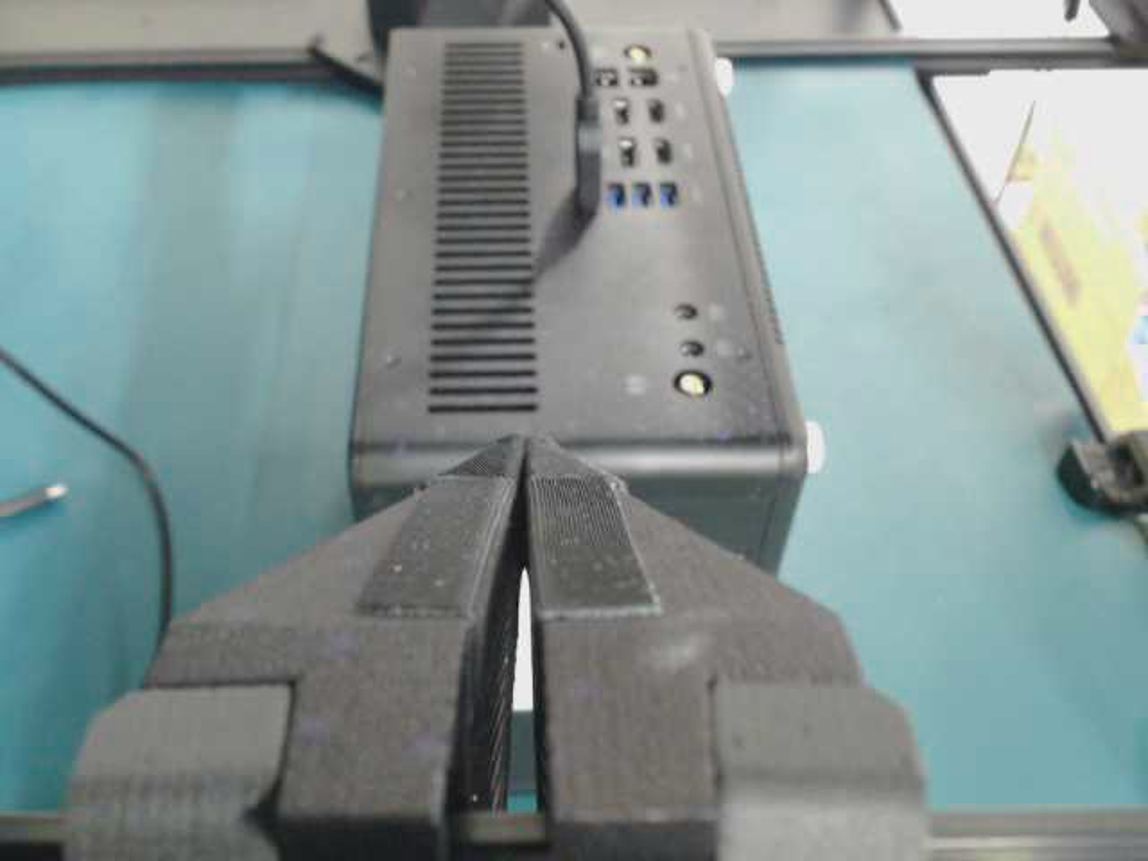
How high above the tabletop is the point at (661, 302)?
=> About 199 mm.
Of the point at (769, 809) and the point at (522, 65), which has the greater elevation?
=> The point at (769, 809).
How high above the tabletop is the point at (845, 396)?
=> About 0 mm.
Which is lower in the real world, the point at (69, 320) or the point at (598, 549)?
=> The point at (69, 320).
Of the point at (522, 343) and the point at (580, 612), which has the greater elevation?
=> The point at (580, 612).
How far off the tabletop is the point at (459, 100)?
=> About 198 mm.
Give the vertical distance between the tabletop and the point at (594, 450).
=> About 196 mm.
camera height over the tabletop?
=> About 425 mm.
